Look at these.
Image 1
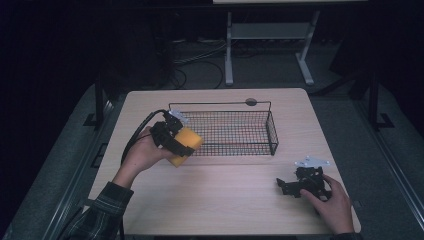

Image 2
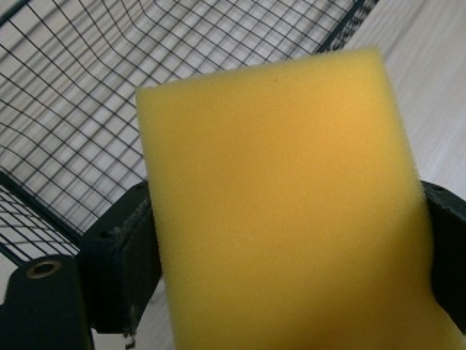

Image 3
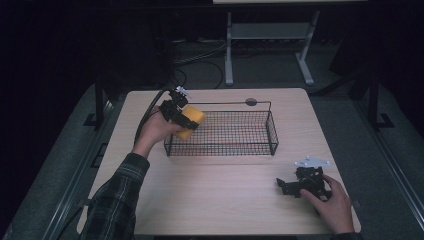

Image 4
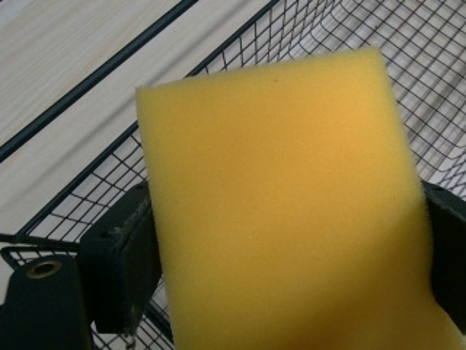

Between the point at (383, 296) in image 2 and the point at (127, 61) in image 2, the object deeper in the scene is the point at (127, 61) in image 2.
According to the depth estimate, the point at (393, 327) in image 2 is 73 millimeters from the camera.
